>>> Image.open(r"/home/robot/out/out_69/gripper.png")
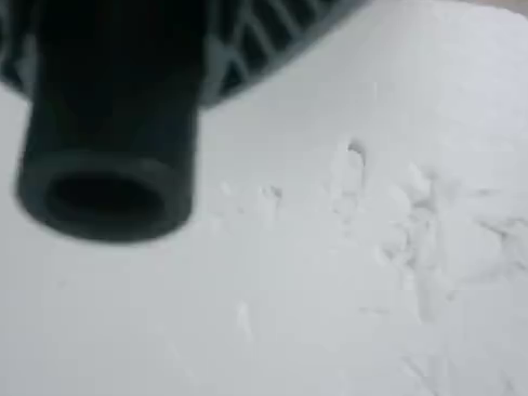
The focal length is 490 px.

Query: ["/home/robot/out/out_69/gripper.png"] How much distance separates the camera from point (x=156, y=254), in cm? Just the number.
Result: 23
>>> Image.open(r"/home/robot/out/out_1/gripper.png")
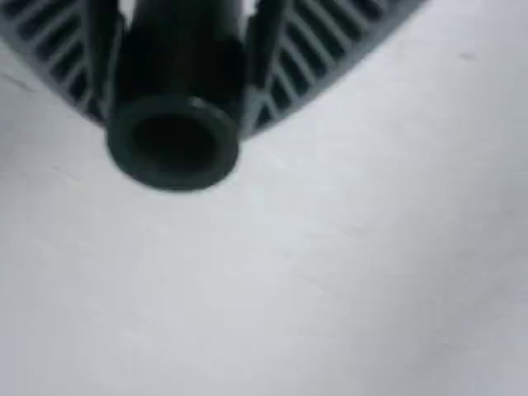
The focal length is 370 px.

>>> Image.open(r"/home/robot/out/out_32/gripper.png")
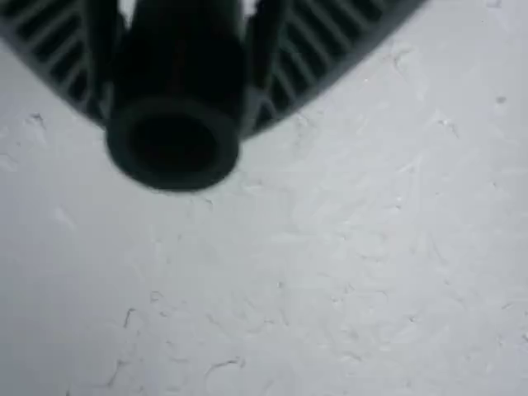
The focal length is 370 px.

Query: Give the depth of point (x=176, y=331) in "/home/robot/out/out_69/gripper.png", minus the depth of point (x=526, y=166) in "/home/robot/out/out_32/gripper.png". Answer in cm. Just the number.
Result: 5
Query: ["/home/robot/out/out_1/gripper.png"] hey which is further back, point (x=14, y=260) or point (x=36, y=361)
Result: point (x=14, y=260)
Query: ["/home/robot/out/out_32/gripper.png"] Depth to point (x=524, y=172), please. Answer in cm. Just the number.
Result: 19
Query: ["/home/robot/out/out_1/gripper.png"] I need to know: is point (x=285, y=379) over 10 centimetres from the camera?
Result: Yep.
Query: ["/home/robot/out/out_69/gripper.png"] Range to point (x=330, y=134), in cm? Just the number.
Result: 22
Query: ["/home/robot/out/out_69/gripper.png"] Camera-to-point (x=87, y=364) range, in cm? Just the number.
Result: 24
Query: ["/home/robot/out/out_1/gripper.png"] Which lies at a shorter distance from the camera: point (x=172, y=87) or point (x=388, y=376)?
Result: point (x=172, y=87)
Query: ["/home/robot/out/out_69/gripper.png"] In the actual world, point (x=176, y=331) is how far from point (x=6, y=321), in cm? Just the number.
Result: 8
